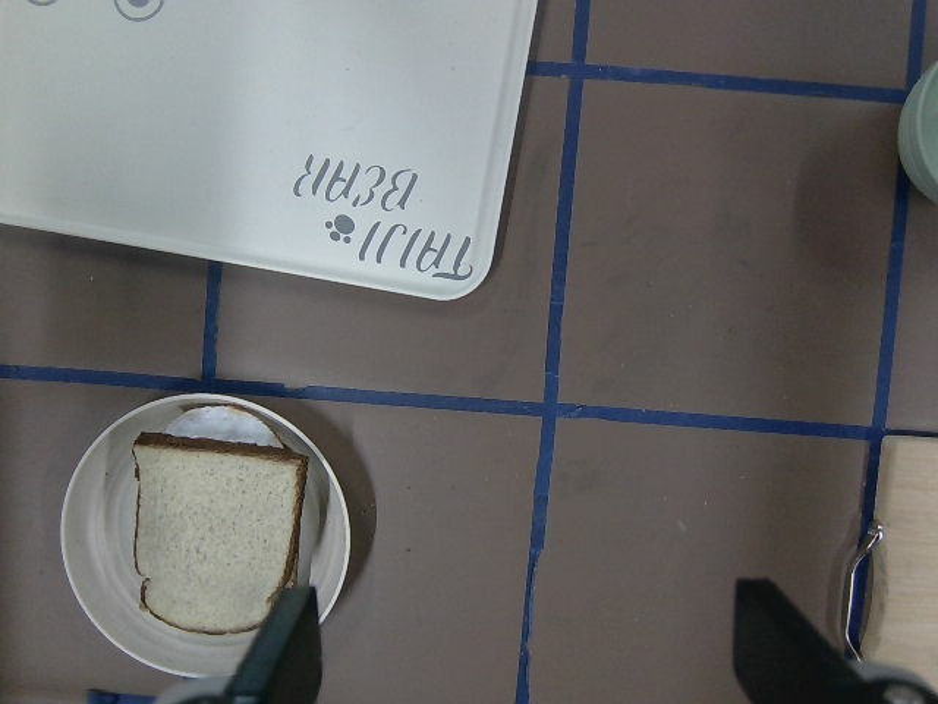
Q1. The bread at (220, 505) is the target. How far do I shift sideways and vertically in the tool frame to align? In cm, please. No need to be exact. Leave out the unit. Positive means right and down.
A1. -18, 7

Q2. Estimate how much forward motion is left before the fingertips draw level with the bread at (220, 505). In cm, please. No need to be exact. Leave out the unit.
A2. 28

